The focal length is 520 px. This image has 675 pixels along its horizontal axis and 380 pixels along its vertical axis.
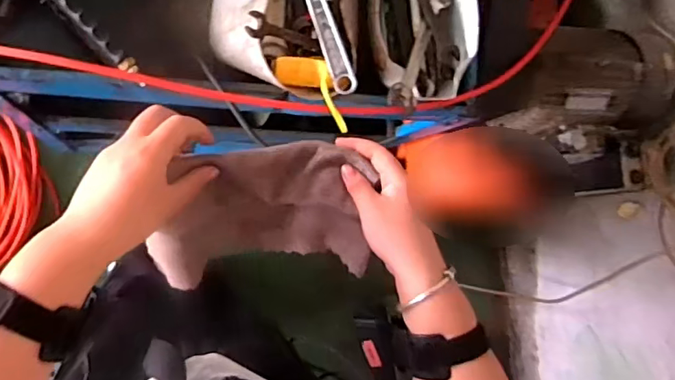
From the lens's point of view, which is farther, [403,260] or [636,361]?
[636,361]

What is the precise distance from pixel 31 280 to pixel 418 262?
27.8cm

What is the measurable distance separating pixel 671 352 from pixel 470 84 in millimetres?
761

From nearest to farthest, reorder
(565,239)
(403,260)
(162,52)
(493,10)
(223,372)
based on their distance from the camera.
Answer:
(403,260) → (223,372) → (162,52) → (493,10) → (565,239)

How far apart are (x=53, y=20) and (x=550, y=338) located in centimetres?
137.3

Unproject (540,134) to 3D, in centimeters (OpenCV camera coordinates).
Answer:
(36.2, -10.1, 96.6)

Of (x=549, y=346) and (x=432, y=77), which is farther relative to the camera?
(x=549, y=346)

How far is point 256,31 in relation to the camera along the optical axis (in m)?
0.612

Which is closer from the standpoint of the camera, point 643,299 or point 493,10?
point 493,10

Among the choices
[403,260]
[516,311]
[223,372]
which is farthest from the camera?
[516,311]

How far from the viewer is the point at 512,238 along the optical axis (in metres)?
1.622

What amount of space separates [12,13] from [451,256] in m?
1.310

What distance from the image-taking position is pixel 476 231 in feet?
5.106

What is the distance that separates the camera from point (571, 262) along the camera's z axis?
136.7 centimetres

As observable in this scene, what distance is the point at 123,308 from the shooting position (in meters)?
0.818

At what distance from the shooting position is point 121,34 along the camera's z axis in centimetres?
71.6

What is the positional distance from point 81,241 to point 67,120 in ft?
2.019

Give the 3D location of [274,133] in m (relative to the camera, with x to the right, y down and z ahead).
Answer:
(-0.124, -0.109, 0.990)

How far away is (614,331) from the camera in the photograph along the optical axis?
1.250 metres

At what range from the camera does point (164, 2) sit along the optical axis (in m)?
0.727

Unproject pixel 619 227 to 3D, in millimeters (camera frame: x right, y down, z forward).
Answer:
(617, 81, 1208)

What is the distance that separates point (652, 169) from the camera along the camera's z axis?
1.060 meters

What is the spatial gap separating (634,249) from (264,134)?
845 millimetres
